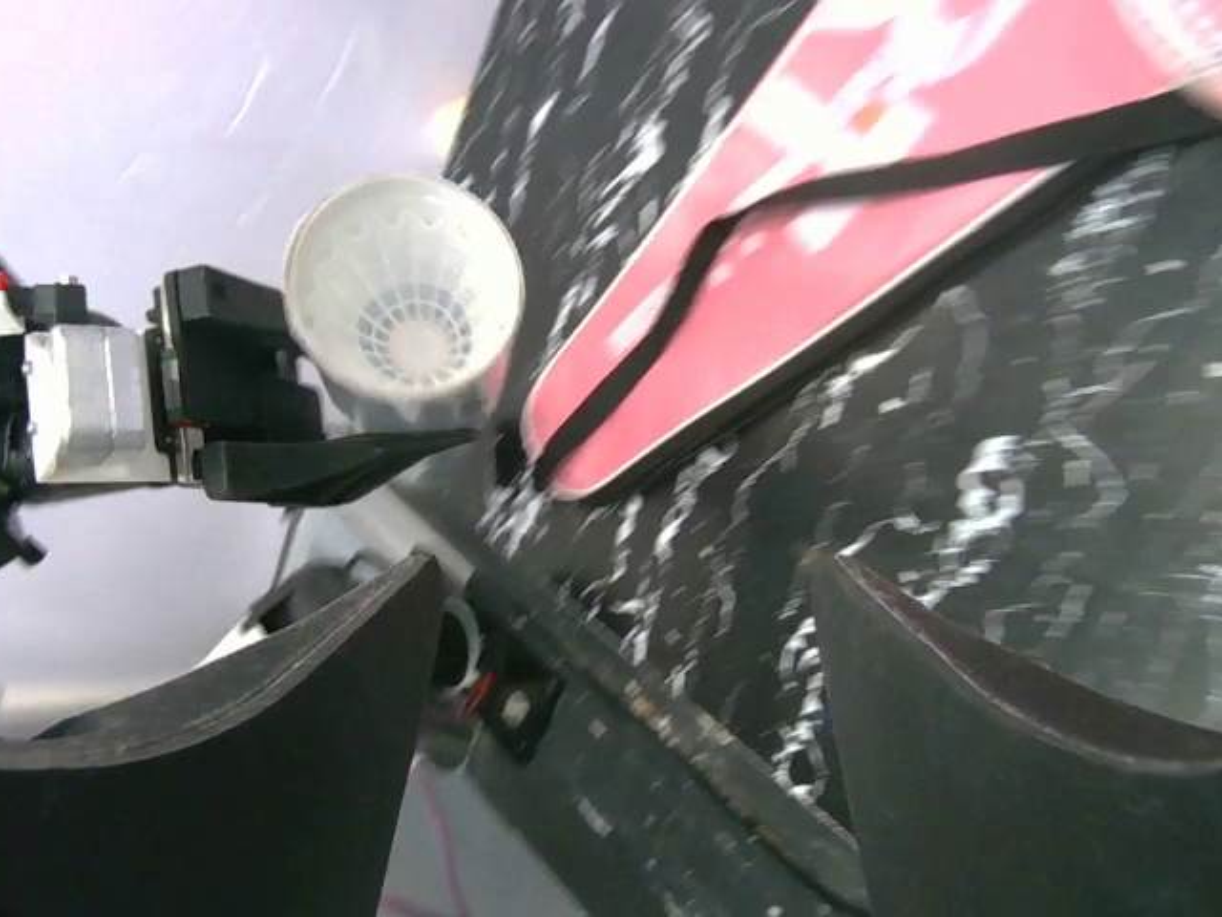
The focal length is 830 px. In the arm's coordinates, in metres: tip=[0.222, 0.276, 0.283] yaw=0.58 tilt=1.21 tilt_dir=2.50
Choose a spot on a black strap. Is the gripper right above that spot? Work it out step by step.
Black strap: pixel (1154, 123)
Going straight down, the gripper lands at: (1066, 613)
Offset right in the image ≈ 0.058 m
Offset up in the image ≈ 0.193 m
Image right, in the arm's axes = (cos(yaw), sin(yaw)) = (cos(0.58), sin(0.58)) = (0.836, 0.548)
Image up, in the arm's axes = (-sin(yaw), cos(yaw)) = (-0.548, 0.836)
Move = offset right × image right + offset up × image up = 0.058 × (0.836, 0.548) + 0.193 × (-0.548, 0.836) = (-0.057, 0.193) m
Target = tip + move = (0.222, 0.276) + (-0.057, 0.193) = (0.165, 0.469) m
Distance to move = √((-0.057)² + 0.193²) = 0.201 m
Lined up (within 0.02 m)? 0.201 ≥ 0.02, so no
